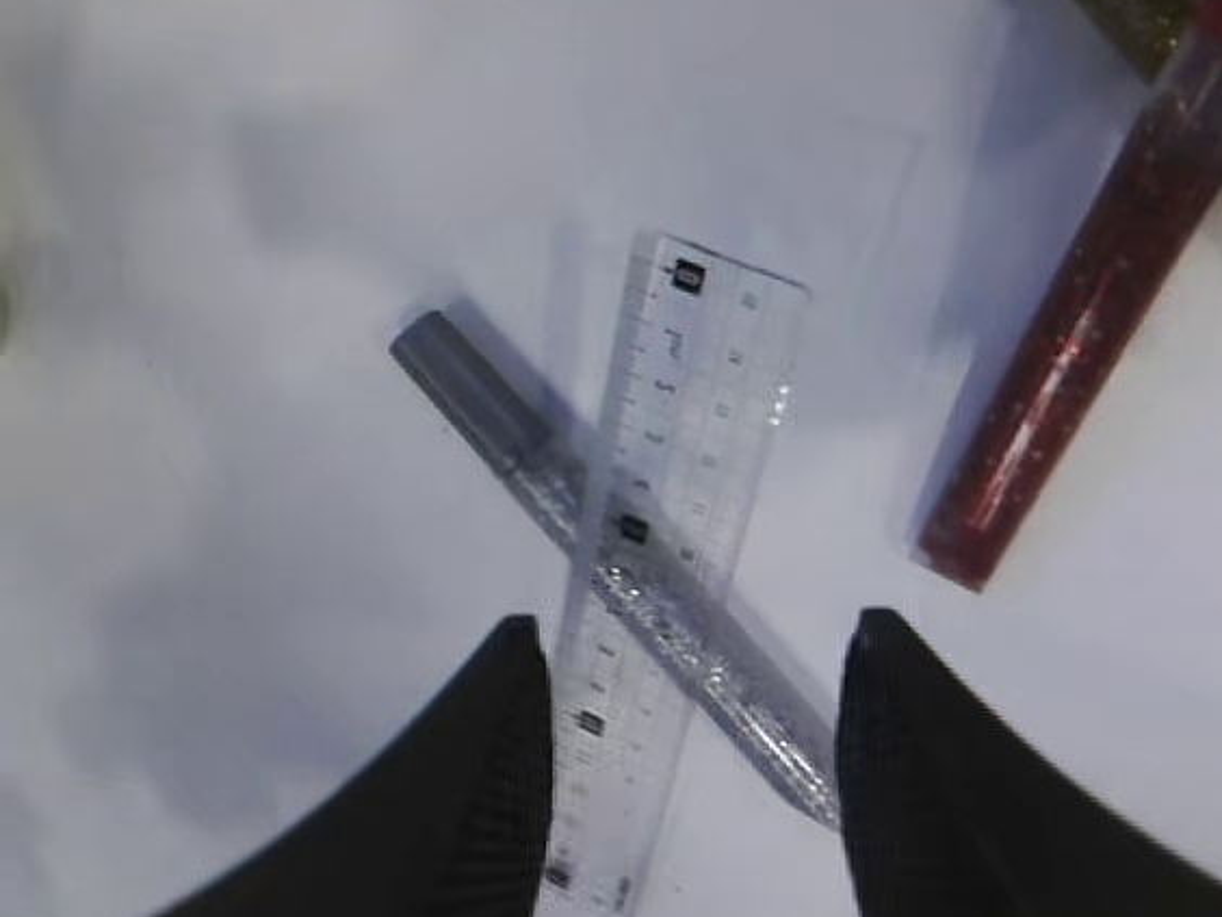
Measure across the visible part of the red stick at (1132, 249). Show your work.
True size ≈ 1.3 cm
Endpoints: (1085, 224), (1169, 270)
Size in the image = sqrt((1169 - 1085)^2 + (270 - 224)^2) = 96 px
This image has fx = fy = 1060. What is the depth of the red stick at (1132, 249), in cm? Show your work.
Depth = focal length * true size / size in the image = 1060 * 1.3 / 96 = 14.4 cm
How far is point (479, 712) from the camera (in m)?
0.094
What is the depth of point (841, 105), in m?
0.177
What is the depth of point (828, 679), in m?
0.215
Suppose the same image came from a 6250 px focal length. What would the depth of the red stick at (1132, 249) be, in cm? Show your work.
Depth = focal length * true size / size in the image = 6250 * 1.3 / 96 = 84.6 cm
